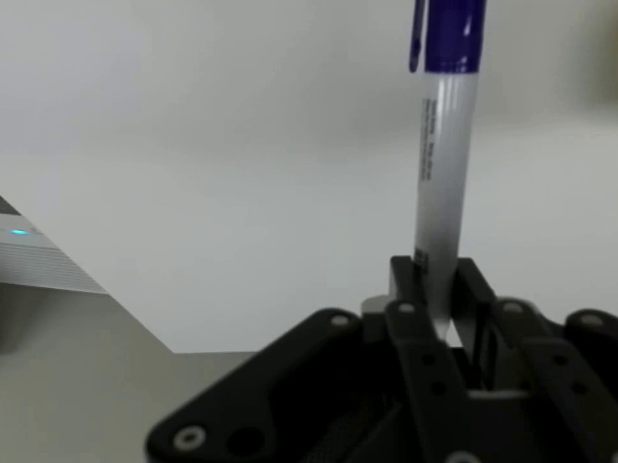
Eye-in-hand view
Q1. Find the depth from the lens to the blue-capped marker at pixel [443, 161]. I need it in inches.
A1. Approximately 5.3 inches

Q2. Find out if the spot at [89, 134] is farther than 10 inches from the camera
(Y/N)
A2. Y

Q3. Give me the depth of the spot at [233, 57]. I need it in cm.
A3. Approximately 29.6 centimeters

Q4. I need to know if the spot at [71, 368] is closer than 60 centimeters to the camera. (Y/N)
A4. N

